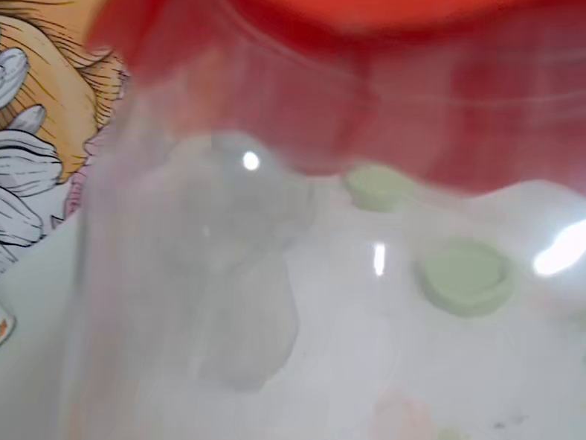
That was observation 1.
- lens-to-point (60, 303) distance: 0.48 meters
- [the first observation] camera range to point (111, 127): 0.61 meters
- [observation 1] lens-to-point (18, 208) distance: 0.54 meters
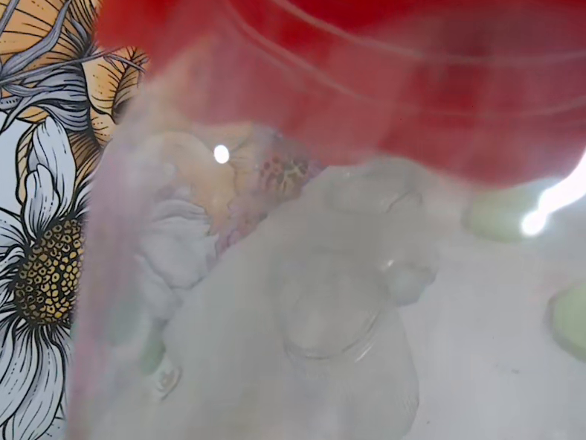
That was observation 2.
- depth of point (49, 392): 0.51 meters
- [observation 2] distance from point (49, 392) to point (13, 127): 0.24 meters
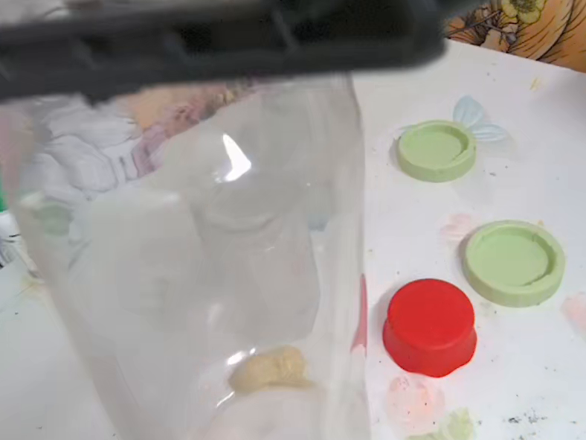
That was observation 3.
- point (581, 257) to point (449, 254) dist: 0.11 meters
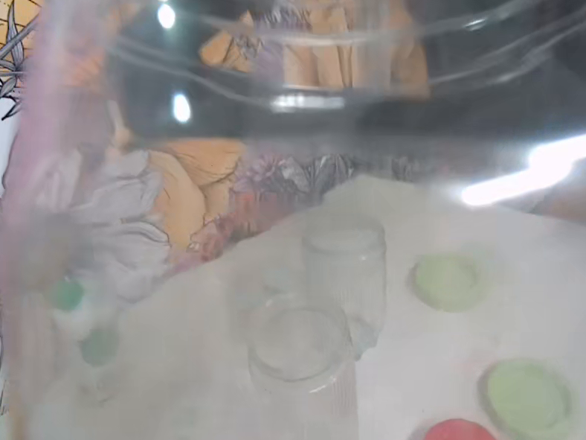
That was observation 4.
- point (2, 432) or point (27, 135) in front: Point (27, 135)
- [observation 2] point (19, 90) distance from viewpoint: 0.46 meters
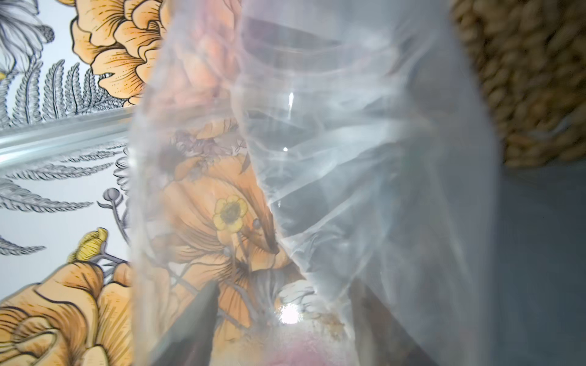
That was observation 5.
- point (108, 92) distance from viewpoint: 0.32 meters
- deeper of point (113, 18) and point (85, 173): Point (85, 173)
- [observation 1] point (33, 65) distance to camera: 0.52 meters
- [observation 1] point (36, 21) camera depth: 0.51 meters
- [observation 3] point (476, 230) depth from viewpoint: 0.46 meters
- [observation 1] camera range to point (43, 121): 0.54 meters
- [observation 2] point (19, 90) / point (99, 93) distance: 0.07 meters
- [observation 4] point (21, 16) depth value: 0.47 meters
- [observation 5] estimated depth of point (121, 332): 0.24 meters
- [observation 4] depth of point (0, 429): 0.49 meters
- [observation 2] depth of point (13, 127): 0.46 meters
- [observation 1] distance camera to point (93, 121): 0.59 meters
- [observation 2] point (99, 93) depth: 0.50 meters
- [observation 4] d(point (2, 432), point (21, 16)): 0.36 meters
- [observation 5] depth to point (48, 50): 0.24 meters
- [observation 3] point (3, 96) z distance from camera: 0.08 meters
